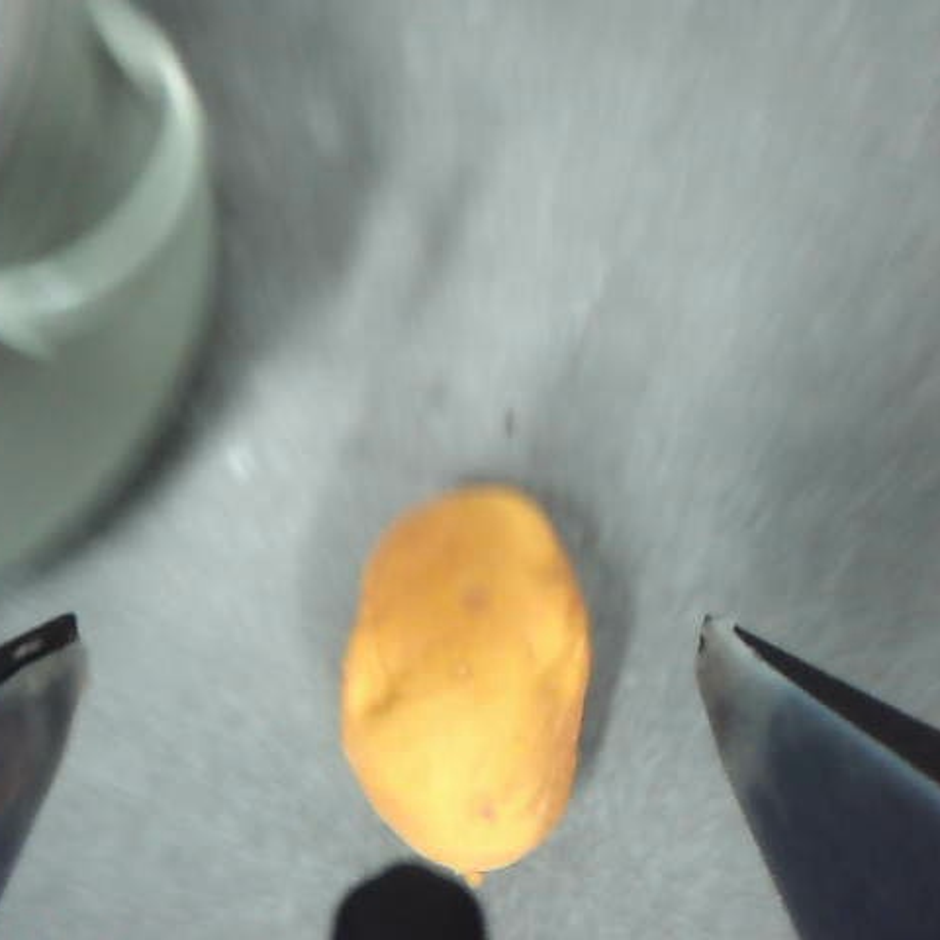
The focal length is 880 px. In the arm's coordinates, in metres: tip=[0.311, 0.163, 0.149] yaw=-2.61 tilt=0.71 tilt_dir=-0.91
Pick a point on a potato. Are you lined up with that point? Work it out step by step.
Potato: pixel (469, 676)
Where the gripper would land, going straight down: (427, 682)
Offset right in the image: about 0.009 m
Offset up in the image: about 0.002 m
Image right, in the arm's axes = (cos(yaw), sin(yaw)) = (cos(-2.61), sin(-2.61)) = (-0.862, -0.507)
Image up, in the arm's axes = (-sin(yaw), cos(yaw)) = (0.507, -0.862)
Move = offset right * image right + offset up * image up = 0.009 * (-0.862, -0.507) + 0.002 * (0.507, -0.862) = (-0.007, -0.006) m
Goal = tip + move = (0.311, 0.163) + (-0.007, -0.006) = (0.304, 0.157) m
Length of the move = sqrt((-0.007)^2 + (-0.006)^2) = 0.009 m
Lined up (within 0.02 m)? 0.009 < 0.02, so yes
